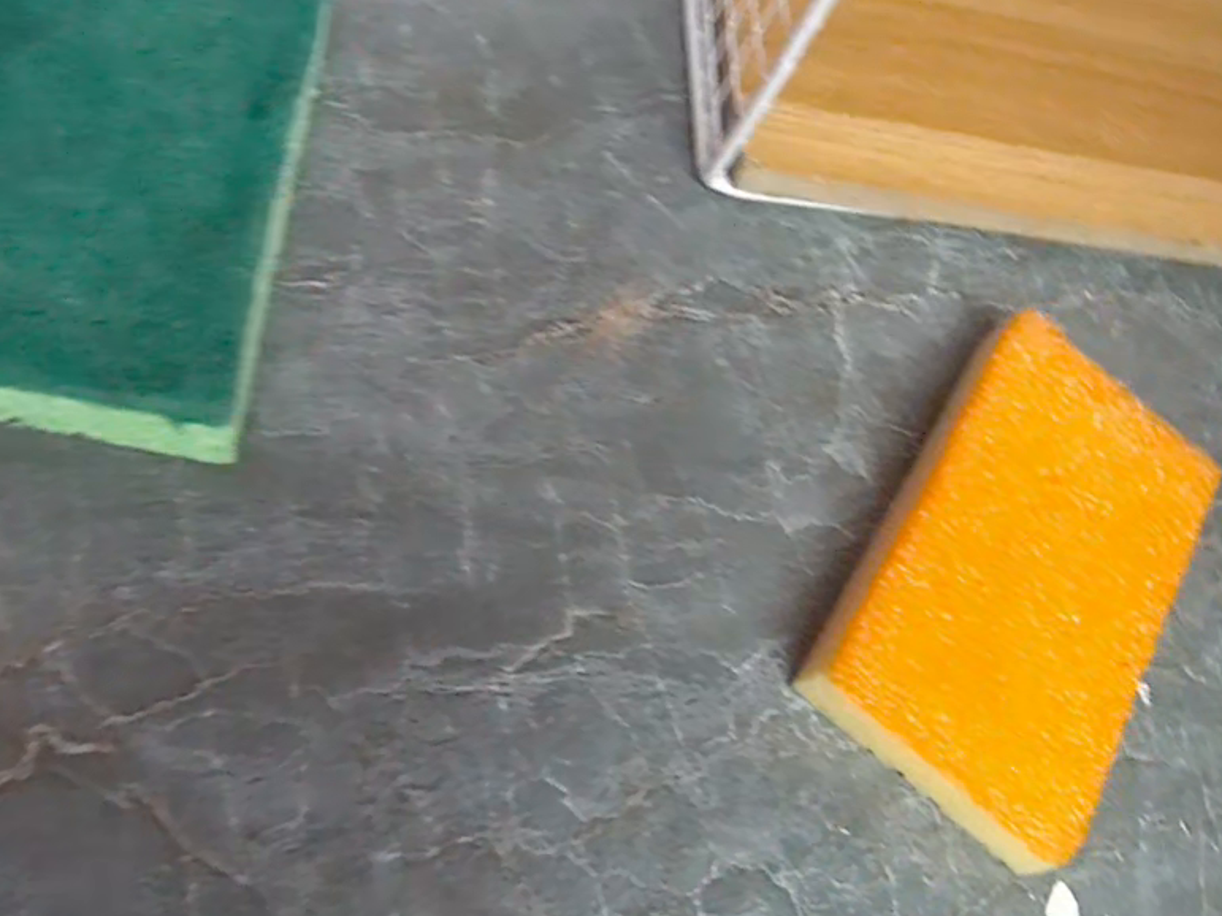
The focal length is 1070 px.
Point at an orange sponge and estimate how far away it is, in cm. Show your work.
Position in the image: (1011, 582)
Endpoints: (886, 514), (1150, 662)
Size in pixels = √((1150 − 886)² + (662 − 514)²) = 303 px
True size ≈ 7.3 cm
Distance = focal length × true size ÷ size in pixels = 1070 × 7.3 ÷ 303 = 25.8 cm
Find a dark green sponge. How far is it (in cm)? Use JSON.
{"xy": [92, 154], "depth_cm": 21.5}
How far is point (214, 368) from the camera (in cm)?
20.9
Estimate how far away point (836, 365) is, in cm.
28.1
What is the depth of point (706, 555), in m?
0.25
